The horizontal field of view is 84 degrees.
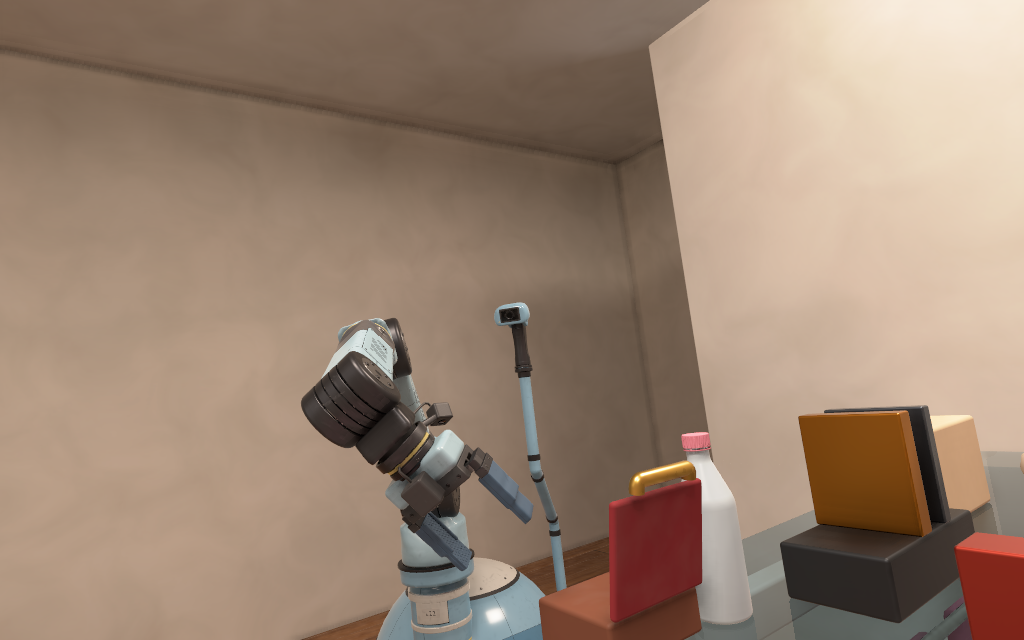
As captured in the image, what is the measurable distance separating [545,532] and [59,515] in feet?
9.448

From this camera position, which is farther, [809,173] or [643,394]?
[643,394]

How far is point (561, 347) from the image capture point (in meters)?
4.539

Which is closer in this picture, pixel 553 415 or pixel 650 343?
pixel 553 415

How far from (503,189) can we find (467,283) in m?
0.877

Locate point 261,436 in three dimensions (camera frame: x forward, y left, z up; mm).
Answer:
(3193, 1415, -658)

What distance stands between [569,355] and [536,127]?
70.95 inches

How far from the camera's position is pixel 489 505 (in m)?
3.933

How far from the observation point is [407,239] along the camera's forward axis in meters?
3.923

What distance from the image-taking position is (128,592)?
274.5 cm

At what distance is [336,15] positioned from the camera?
112.68 inches

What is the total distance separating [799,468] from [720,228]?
90.4cm

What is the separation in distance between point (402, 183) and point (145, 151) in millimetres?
1518

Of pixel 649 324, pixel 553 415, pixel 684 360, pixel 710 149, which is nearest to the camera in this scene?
pixel 710 149

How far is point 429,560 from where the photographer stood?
1311 millimetres

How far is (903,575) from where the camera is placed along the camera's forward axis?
25.13 inches

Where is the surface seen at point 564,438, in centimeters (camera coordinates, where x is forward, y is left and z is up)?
(440.1, -40.9, -92.3)

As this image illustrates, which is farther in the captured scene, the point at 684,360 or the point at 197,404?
the point at 684,360

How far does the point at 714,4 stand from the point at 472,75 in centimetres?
174.8

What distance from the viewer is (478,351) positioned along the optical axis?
4.094 metres

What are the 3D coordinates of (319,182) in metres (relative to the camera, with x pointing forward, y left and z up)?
(3.635, 1.238, 0.884)

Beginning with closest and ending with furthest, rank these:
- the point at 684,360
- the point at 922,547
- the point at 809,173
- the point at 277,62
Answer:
the point at 922,547 → the point at 809,173 → the point at 277,62 → the point at 684,360

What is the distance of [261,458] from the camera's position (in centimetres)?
317.4
